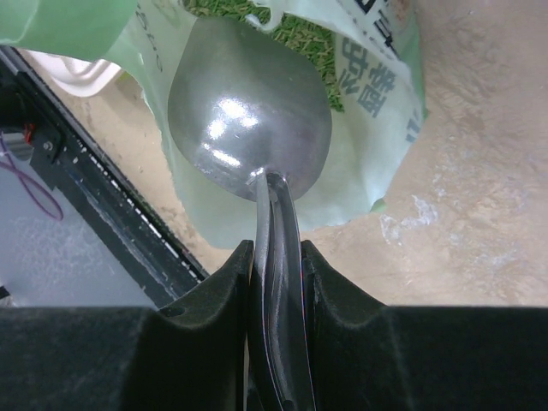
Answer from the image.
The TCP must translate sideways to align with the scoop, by 0.4in left.
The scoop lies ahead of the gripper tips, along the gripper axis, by 1.2in.
